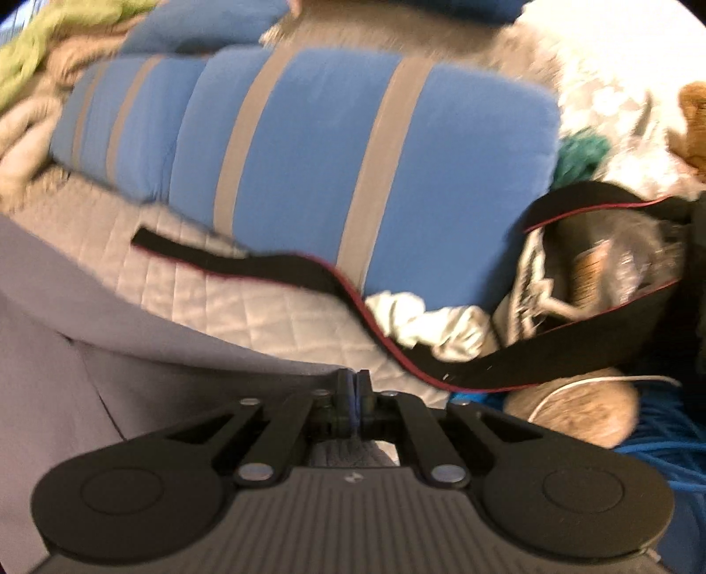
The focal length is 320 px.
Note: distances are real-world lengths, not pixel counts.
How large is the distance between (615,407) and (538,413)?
65 mm

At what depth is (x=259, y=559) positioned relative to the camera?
34 mm

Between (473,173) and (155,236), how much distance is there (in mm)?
470

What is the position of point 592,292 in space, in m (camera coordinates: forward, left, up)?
(0.247, -0.229, 0.005)

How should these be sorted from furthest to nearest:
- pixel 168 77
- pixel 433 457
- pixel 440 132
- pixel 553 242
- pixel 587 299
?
pixel 168 77
pixel 440 132
pixel 553 242
pixel 587 299
pixel 433 457

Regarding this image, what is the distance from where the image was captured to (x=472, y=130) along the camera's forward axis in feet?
1.01

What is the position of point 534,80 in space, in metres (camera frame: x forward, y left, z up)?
(0.334, -0.264, 0.312)

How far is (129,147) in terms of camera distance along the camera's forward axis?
0.50 m

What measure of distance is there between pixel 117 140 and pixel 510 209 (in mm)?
732

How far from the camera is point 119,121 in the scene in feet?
1.62

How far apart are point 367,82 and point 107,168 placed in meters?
0.59

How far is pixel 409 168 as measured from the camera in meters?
0.34

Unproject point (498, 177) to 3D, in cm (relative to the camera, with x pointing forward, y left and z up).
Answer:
(30.8, -15.9, 12.9)

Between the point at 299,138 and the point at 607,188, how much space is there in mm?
356

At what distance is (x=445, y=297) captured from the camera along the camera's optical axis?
35.7 cm

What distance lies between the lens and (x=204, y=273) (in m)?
0.41

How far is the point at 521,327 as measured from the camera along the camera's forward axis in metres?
0.28

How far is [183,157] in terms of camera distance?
462 mm

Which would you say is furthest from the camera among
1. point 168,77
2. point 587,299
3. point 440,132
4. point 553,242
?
point 168,77

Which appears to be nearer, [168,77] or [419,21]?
[419,21]

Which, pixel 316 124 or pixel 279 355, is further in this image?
pixel 316 124

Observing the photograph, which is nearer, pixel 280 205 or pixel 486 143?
pixel 486 143

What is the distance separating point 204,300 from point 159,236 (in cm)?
18.7
